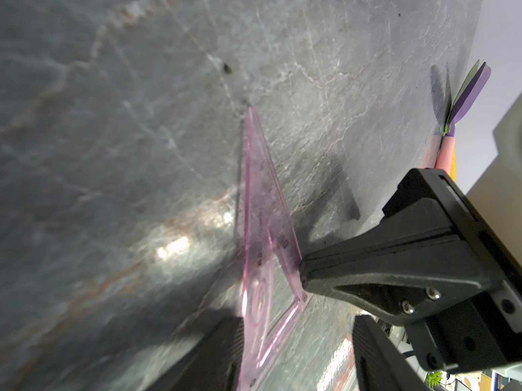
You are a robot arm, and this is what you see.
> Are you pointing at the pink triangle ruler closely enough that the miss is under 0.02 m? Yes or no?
no
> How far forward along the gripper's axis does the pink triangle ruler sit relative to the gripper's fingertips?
Along the gripper's pointing direction, the pink triangle ruler lies ahead of the fingertips by 0.02 m.
